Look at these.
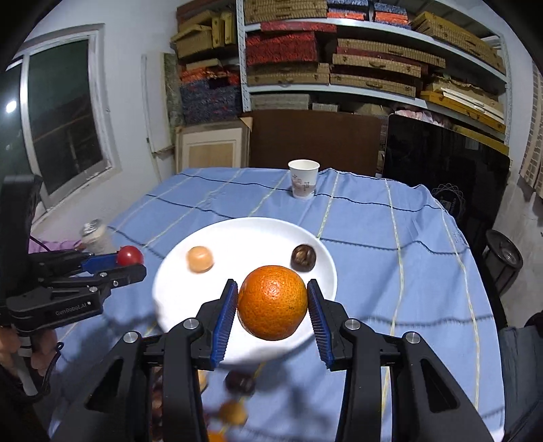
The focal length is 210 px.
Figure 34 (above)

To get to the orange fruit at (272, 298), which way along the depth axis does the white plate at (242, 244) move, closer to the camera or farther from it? closer
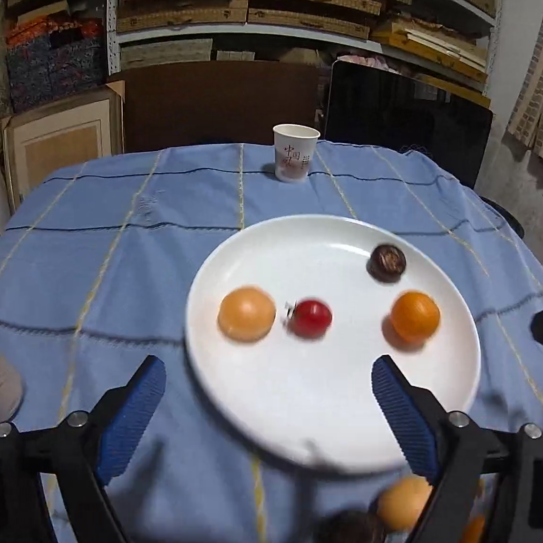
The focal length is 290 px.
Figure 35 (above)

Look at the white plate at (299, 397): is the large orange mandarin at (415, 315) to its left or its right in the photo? right
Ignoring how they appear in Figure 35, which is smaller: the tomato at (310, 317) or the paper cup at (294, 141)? tomato
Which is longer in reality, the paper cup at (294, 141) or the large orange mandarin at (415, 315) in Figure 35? paper cup
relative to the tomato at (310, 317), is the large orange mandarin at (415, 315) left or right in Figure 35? right
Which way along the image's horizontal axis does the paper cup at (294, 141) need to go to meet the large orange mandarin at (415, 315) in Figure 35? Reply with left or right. right
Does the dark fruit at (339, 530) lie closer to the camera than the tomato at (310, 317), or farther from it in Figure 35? closer
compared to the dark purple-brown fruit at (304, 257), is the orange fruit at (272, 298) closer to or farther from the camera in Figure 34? closer
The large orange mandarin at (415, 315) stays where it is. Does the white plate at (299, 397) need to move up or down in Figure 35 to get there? up
